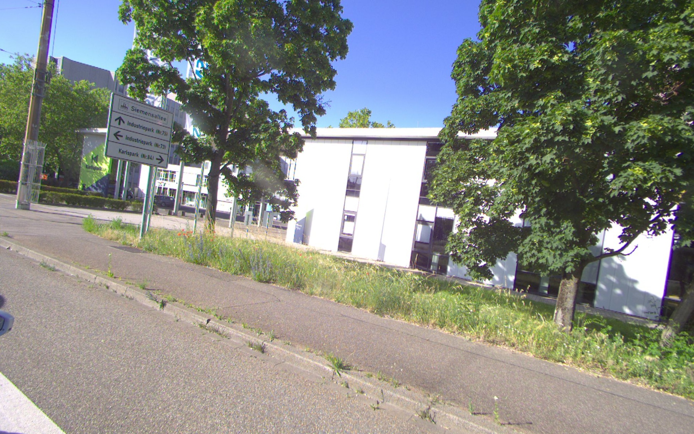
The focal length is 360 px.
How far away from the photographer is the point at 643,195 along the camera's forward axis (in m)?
4.65

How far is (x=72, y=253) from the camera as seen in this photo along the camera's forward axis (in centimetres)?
815

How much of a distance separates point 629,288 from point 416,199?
11.3 meters

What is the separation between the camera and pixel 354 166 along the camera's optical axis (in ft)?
81.0

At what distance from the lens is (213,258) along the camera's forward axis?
362 inches

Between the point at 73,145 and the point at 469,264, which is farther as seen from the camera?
the point at 73,145

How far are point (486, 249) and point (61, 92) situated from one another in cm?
5872

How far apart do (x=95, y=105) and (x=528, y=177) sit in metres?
54.8

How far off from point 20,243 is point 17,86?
52.1 metres

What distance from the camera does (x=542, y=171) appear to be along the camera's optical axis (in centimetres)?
614

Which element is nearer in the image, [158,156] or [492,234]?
[492,234]

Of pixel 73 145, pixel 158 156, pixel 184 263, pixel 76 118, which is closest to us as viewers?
pixel 184 263

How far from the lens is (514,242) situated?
905cm

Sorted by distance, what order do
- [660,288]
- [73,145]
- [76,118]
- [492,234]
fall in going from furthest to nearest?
[73,145], [76,118], [660,288], [492,234]

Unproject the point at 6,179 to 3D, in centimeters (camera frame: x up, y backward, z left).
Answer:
(479, -3759, 3607)

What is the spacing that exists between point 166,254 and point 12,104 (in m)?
51.0

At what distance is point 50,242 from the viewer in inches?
364

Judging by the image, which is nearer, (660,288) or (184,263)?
(184,263)

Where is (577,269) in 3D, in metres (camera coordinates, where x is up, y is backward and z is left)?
(-0.88, -7.55, -4.83)

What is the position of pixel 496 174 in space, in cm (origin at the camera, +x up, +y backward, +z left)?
(131, -932, -386)

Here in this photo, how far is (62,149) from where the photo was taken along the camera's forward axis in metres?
50.6

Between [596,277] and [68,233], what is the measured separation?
2203 cm

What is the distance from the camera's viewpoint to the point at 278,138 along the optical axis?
1256 centimetres
